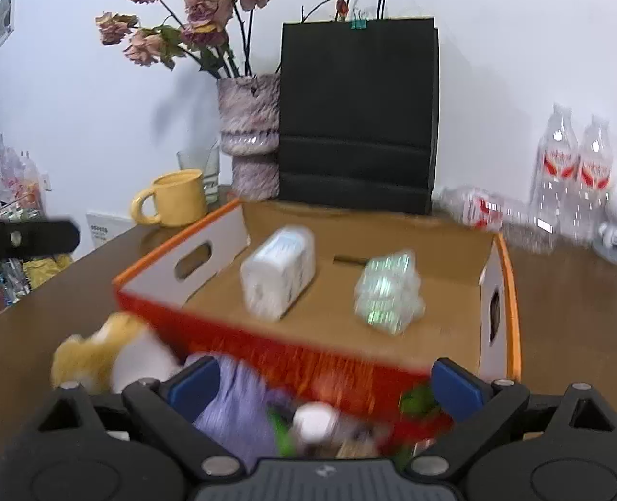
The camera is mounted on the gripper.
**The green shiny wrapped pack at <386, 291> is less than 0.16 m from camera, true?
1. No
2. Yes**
1.

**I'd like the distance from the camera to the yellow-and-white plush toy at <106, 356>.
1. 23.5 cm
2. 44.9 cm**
1.

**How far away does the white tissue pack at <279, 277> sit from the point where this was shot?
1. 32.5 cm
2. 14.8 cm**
1.

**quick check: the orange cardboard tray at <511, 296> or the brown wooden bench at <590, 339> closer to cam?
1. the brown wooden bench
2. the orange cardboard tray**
2.

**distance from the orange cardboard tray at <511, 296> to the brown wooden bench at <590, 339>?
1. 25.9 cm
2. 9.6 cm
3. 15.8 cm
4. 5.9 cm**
3.

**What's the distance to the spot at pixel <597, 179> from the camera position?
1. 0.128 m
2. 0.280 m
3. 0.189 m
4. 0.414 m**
4.

